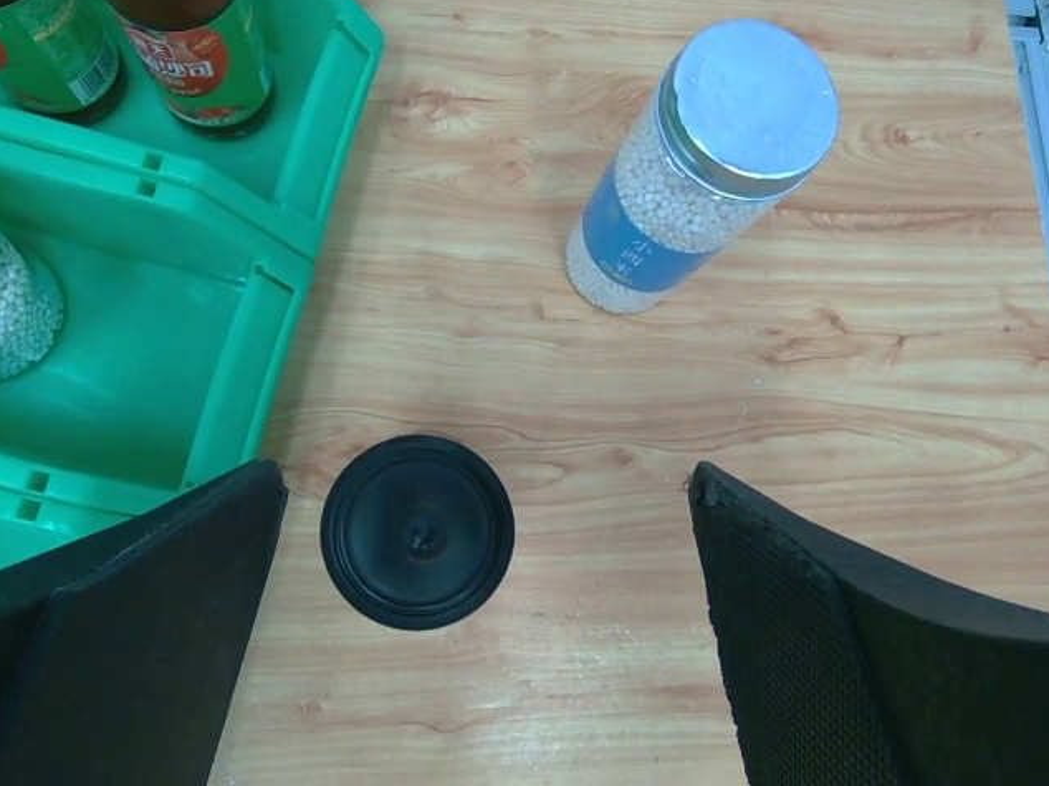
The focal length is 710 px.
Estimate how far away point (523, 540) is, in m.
0.34
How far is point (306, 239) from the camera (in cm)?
31.1
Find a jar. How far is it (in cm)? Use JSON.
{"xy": [730, 139], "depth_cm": 22.1}
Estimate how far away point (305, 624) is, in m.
0.32
